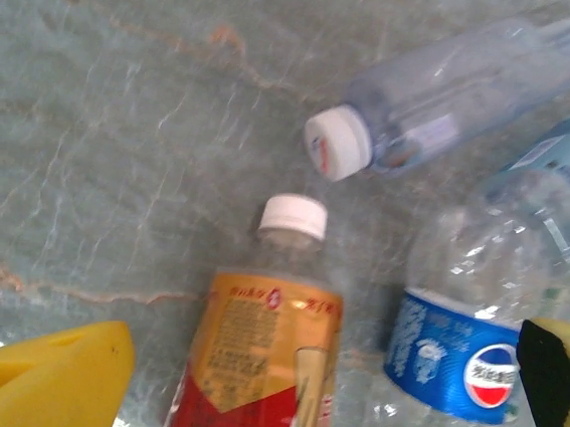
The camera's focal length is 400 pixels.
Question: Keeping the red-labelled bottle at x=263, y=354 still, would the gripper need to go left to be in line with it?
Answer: Yes.

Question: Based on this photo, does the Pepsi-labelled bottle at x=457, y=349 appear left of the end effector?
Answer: No.

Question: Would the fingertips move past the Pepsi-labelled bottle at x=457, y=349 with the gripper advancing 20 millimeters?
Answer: No.

